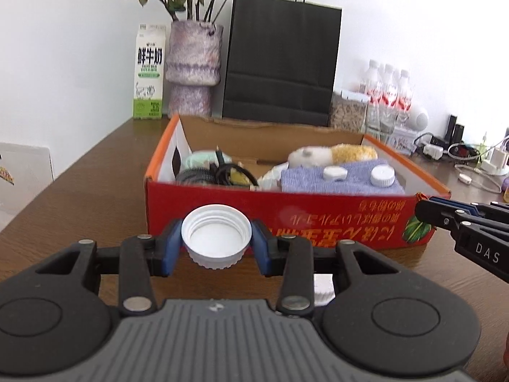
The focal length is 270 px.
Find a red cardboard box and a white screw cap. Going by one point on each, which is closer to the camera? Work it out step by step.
Red cardboard box: at (292, 217), depth ≈ 21.3 cm
White screw cap: at (216, 236), depth ≈ 13.2 cm
Compare the depths: 13.2 < 21.3
Closer: white screw cap
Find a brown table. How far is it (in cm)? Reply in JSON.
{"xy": [82, 191], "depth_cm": 30.9}
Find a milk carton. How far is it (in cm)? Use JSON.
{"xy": [148, 72], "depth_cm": 61.0}
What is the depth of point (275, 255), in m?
0.097
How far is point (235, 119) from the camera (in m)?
0.624
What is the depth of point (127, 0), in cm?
62.9
